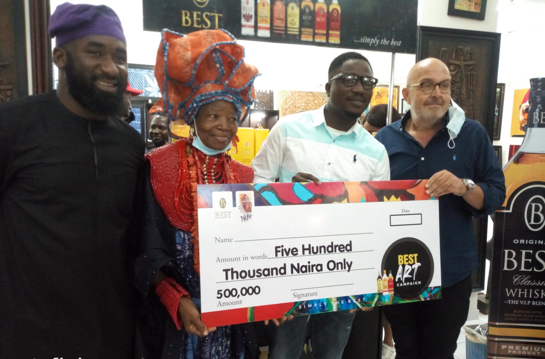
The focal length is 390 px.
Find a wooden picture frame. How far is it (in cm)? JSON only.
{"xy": [469, 94], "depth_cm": 178.4}
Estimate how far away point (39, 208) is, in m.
0.87
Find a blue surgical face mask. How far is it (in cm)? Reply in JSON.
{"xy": [455, 122], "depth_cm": 122.9}
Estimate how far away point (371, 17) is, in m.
1.62
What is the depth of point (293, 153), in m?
1.15
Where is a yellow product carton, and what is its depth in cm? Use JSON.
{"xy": [243, 146], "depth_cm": 230.9}
